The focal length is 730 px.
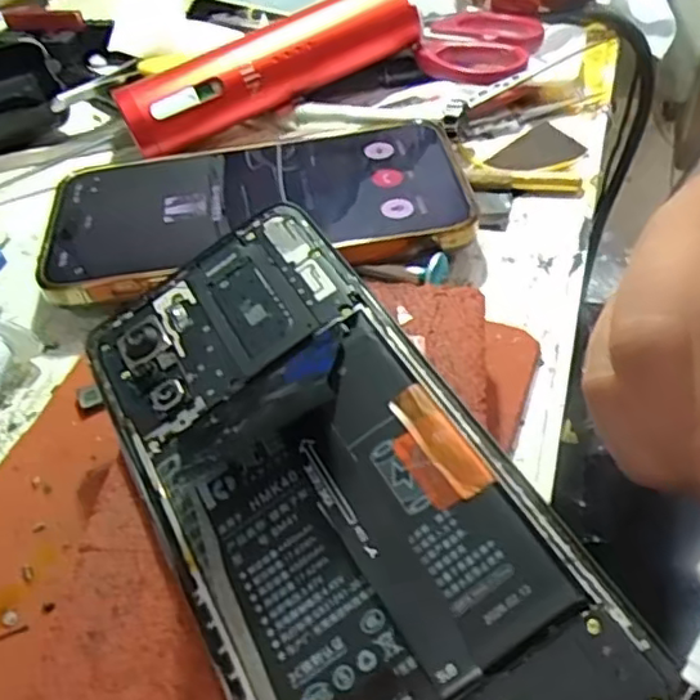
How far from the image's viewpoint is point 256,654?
150mm

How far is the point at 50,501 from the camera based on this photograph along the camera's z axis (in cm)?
21.9

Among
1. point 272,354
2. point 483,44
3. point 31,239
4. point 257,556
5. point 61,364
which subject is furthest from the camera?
point 483,44

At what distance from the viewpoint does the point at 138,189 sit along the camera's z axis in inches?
11.80

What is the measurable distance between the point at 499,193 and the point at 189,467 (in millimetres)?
187

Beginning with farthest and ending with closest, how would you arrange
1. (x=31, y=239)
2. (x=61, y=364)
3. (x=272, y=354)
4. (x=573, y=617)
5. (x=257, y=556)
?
1. (x=31, y=239)
2. (x=61, y=364)
3. (x=272, y=354)
4. (x=257, y=556)
5. (x=573, y=617)

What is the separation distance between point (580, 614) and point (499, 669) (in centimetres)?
1.8

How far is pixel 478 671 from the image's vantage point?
0.135 metres

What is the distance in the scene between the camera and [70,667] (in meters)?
0.160

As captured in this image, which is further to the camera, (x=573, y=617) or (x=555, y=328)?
(x=555, y=328)

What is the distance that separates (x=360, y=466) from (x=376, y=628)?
34 mm

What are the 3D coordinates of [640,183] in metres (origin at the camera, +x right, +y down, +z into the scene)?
(0.240, -0.138, 0.607)

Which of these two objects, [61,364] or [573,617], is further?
[61,364]

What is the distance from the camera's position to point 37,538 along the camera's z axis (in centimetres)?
21.1

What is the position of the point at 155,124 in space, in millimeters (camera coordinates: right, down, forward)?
(-86, -99, 322)

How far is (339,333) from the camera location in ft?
0.599

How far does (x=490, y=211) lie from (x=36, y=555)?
20.9 cm

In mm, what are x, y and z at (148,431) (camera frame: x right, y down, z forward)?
(-51, 21, 187)

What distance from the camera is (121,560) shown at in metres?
0.174

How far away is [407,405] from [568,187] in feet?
0.580

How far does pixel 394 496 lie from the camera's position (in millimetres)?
156

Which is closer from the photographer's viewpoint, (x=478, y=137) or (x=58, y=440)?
(x=58, y=440)

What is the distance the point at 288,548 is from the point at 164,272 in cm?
13.4
